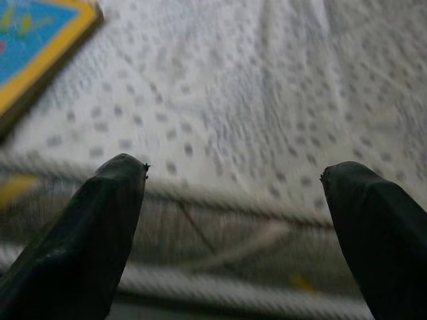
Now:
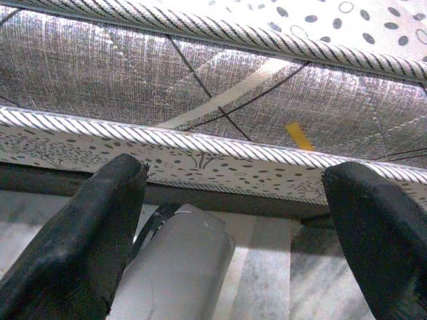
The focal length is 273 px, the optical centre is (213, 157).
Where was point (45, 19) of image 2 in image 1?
hidden
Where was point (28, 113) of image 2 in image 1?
hidden
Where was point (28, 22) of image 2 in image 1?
hidden
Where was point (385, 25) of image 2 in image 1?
hidden
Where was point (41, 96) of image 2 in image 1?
hidden
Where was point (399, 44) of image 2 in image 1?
hidden
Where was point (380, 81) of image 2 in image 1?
hidden
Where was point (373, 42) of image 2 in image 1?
hidden
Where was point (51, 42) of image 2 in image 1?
hidden
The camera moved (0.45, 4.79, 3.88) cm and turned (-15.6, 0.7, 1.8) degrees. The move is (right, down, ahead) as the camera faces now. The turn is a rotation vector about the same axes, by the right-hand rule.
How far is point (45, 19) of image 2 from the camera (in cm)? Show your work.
Same point in image 1: hidden, so can't triangulate
Estimated depth ≈ 12.9 cm
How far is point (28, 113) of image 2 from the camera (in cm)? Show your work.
Same point in image 1: hidden, so can't triangulate
Estimated depth ≈ 16.2 cm
